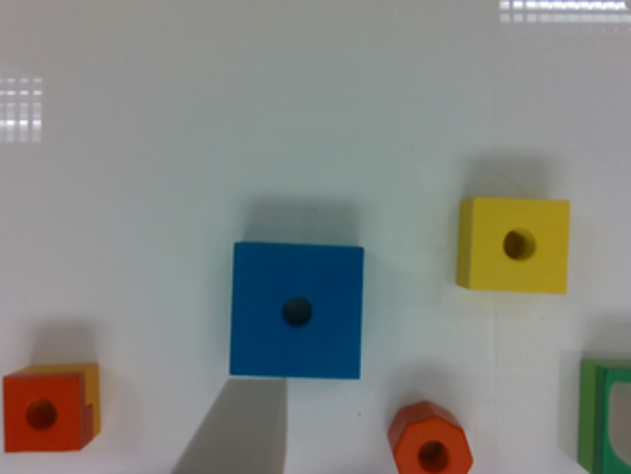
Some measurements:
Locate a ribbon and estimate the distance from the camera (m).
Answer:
not in view
Looking at this photo, what's the depth of the blue block?
Answer:
0.333 m
Estimate the camera's range to point 454,212.
Answer:
0.348 m
